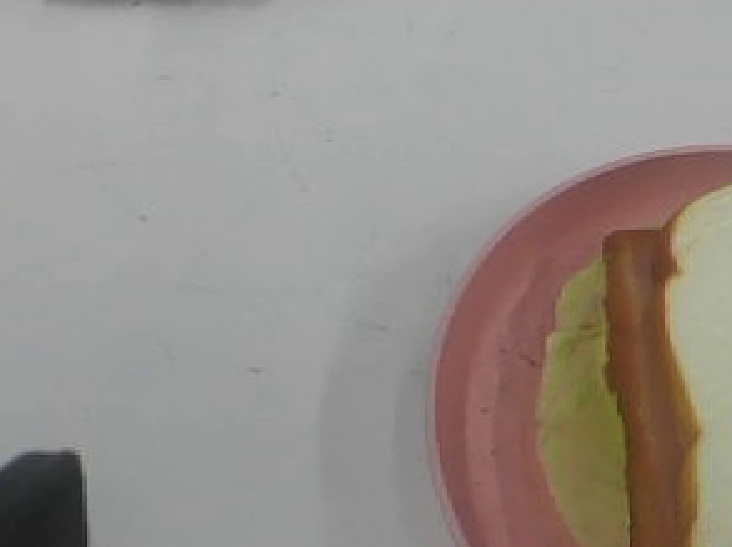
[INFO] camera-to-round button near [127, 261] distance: not found
